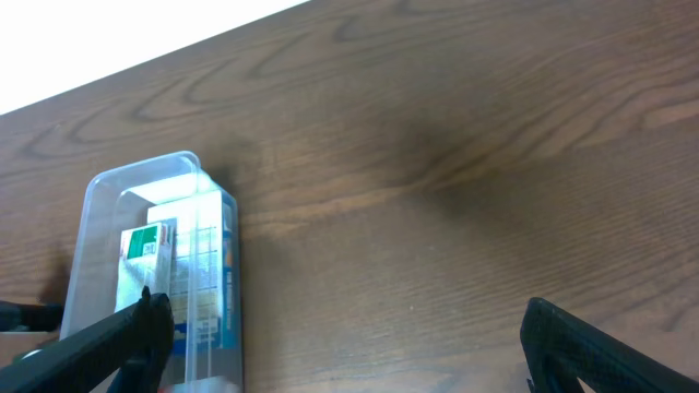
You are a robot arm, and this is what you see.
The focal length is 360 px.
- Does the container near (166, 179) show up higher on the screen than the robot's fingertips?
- Yes
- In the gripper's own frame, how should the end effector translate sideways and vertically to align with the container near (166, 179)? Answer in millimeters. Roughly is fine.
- Left 208 millimeters, then down 81 millimeters
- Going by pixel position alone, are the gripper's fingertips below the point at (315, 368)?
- No
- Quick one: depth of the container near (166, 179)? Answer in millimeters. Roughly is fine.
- 405 millimeters
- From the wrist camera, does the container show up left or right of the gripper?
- Left
